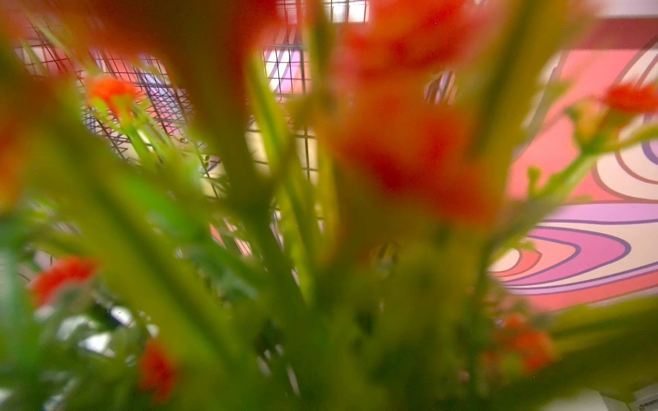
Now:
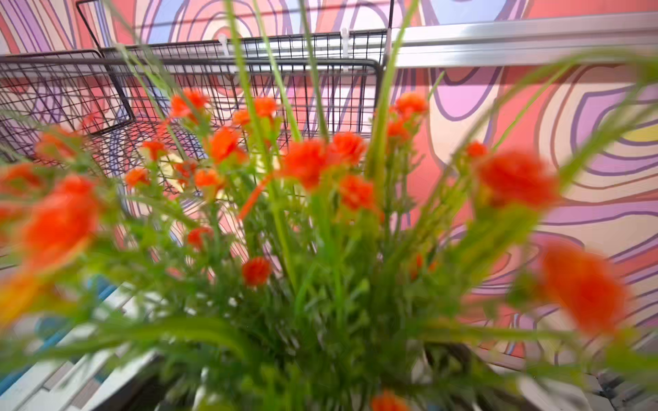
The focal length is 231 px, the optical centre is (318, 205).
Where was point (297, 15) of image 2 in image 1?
out of view
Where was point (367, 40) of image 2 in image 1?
out of view
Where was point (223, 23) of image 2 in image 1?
out of view
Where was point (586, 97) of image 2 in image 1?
out of view
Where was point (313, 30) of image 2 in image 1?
out of view
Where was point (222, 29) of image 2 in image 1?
out of view
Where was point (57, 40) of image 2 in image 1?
out of view
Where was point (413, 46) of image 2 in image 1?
out of view
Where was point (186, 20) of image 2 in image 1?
out of view
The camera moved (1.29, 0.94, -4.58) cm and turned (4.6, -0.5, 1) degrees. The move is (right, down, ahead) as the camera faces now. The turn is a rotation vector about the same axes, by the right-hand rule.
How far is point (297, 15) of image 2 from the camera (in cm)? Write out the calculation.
Same point in image 1: out of view, so can't triangulate
Depth ≈ 26.6 cm
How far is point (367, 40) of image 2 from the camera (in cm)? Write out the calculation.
Same point in image 1: out of view, so can't triangulate
Depth ≈ 25.4 cm
